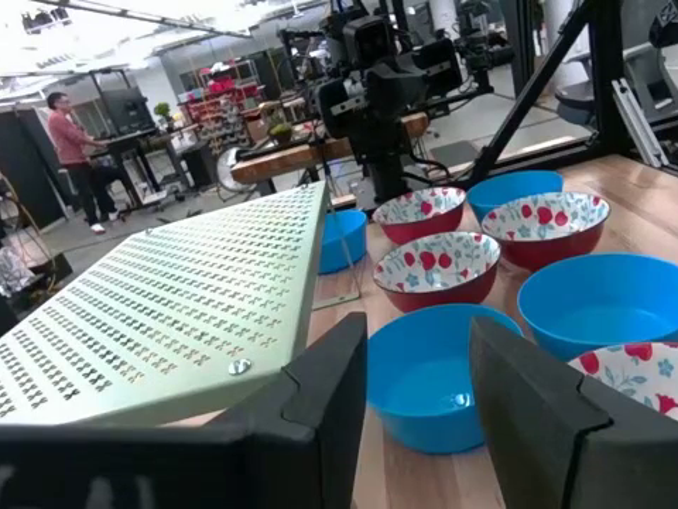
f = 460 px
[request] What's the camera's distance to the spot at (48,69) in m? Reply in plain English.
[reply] The spot at (48,69) is at a depth of 3.51 meters.
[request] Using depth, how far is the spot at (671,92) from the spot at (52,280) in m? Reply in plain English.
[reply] In the real scene, the spot at (671,92) and the spot at (52,280) are separated by 3.56 meters, point to point.
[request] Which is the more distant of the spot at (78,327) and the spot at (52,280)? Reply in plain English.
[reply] Comparing the spot at (78,327) with the spot at (52,280), the object at greater depth is the spot at (52,280).
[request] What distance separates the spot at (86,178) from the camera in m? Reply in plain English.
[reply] In camera coordinates, the spot at (86,178) has a depth of 3.51 meters.
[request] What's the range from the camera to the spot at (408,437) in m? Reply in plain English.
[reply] The spot at (408,437) has a depth from the camera of 0.29 meters.
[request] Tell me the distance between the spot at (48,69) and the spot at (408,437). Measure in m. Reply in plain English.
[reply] The vector from the spot at (48,69) to the spot at (408,437) has a length of 4.12 meters.
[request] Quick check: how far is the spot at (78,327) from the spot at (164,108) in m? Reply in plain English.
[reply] A straight line from the spot at (78,327) to the spot at (164,108) would be 3.65 meters long.
